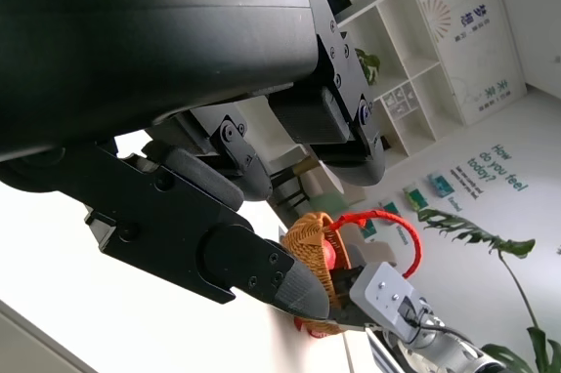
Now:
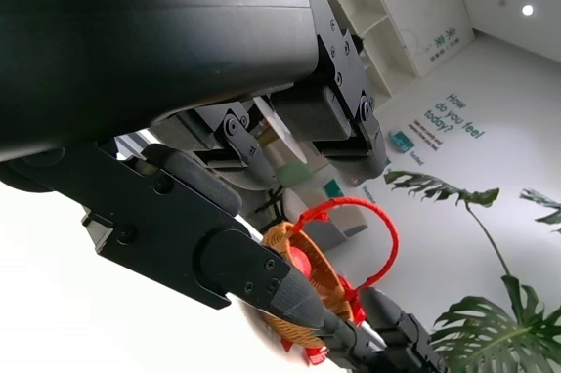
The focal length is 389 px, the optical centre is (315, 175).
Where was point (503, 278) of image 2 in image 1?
[529, 330]
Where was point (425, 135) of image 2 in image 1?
[466, 182]
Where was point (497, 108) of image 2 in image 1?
[544, 163]
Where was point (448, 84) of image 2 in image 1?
[494, 135]
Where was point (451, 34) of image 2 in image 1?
[502, 86]
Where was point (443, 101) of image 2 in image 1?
[488, 150]
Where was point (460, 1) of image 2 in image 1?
[515, 55]
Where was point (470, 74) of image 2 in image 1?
[519, 127]
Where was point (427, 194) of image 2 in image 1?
[459, 236]
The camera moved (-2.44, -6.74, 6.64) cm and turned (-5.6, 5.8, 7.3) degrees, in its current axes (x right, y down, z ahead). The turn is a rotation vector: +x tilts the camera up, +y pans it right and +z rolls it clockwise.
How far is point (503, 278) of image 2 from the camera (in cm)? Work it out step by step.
In image 1: (529, 330)
Lens distortion: small
With the camera's turn undone = (529, 330) rotated by (5.6, -5.8, -7.3) degrees = (489, 258)
Shift in y = 258 - 278 = -20 px
Pixels from centre = 258 - 175 = 83 px
Depth = (focal length * move down - pixels from centre * move ahead) / shift = (389 * (-6.74) - 83 * 6.64) / (-20) = (-2621.86 - 551.12) / (-20) = -3172.98 / (-20) = 158.6 cm
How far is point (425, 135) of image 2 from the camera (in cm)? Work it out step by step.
In image 1: (466, 182)
Lens distortion: small
With the camera's turn undone = (466, 182) rotated by (5.6, -5.8, -7.3) degrees = (420, 128)
Shift in y = 128 - 135 = -7 px, too small to triangulate
Estimated depth ~ 361.6 cm
